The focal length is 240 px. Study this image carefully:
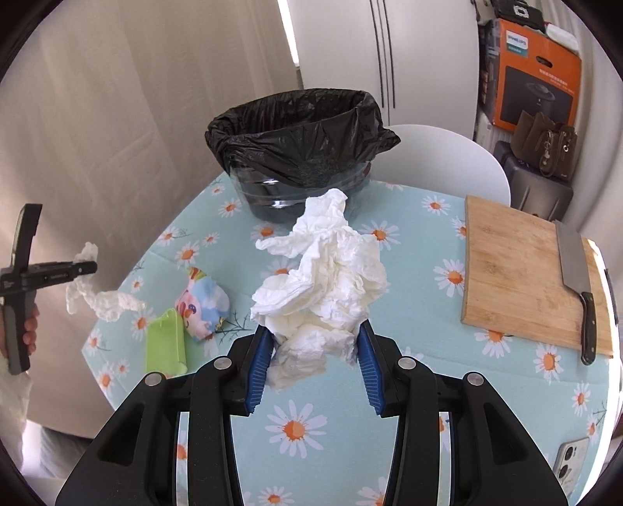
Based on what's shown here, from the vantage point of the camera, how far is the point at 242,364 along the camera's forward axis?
0.255 feet

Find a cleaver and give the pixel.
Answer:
(576, 280)

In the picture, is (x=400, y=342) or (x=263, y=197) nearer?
(x=400, y=342)

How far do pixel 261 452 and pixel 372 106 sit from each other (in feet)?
1.39

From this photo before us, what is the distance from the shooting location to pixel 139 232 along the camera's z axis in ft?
1.93

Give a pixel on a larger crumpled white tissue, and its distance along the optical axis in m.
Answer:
(327, 273), 0.106 m

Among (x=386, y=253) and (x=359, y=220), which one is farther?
(x=359, y=220)

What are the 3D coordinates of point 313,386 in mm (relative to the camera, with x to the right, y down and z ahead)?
(3, 138, 234)

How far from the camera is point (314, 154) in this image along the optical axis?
0.843 feet

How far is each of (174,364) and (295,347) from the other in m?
0.24

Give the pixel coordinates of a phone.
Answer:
(571,459)

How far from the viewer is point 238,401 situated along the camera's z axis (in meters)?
0.06

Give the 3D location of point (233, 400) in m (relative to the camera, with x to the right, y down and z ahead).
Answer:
(-0.024, 0.044, 0.062)

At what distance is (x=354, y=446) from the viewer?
18.3cm

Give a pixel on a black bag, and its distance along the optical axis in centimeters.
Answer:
(300,148), 24.7 centimeters

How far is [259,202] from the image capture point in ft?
1.10

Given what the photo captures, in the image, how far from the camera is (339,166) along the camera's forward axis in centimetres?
27.8

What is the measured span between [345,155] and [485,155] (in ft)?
1.19

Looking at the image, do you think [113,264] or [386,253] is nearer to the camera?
[386,253]

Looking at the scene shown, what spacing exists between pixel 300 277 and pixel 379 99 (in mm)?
1358

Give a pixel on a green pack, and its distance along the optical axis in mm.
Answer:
[166, 343], 261 mm

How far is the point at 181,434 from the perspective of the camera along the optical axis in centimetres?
20.5

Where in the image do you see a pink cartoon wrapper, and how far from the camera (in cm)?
[203, 308], 28.7 cm
